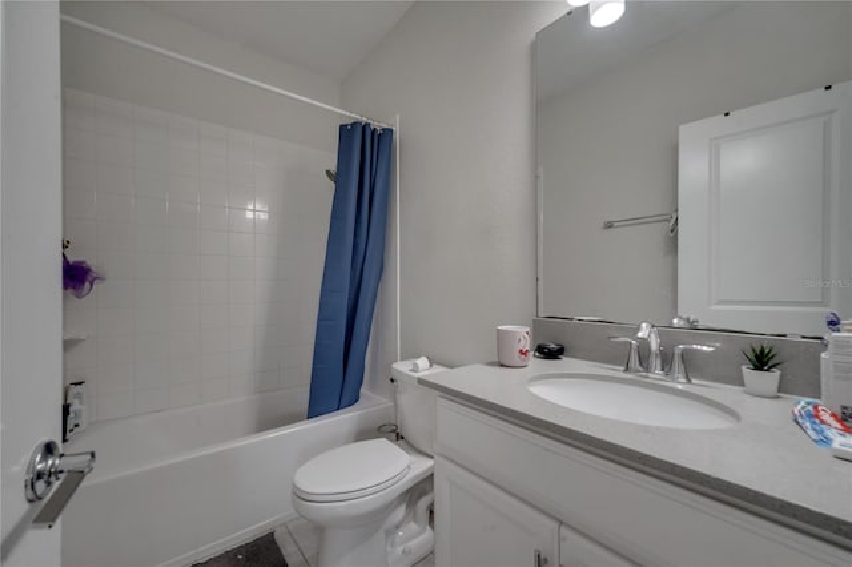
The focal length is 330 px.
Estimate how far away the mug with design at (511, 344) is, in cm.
99.9
